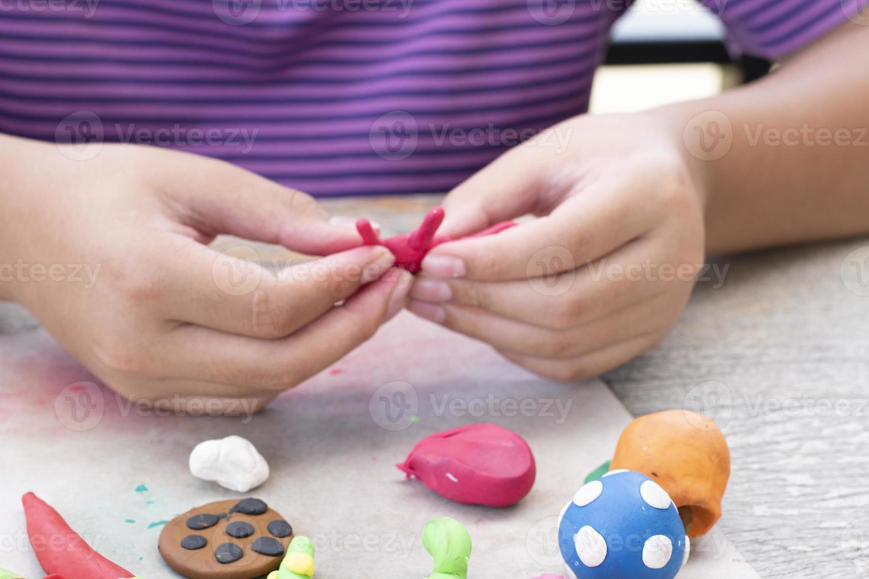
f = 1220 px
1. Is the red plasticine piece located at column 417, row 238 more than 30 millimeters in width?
nope
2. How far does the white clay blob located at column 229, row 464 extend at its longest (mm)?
22 millimeters
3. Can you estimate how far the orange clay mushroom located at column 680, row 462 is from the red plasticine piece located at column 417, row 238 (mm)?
107 millimeters
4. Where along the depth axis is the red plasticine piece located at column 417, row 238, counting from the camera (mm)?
369 millimeters
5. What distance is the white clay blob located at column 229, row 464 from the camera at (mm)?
331 millimeters
